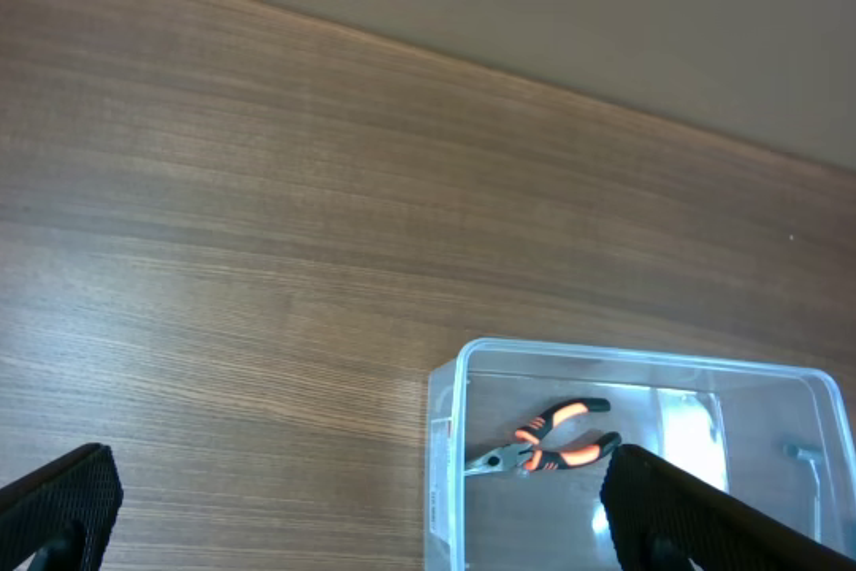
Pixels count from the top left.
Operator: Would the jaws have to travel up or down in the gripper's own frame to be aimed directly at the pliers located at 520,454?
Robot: down
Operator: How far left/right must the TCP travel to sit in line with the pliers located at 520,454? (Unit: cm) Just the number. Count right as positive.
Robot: +12.5
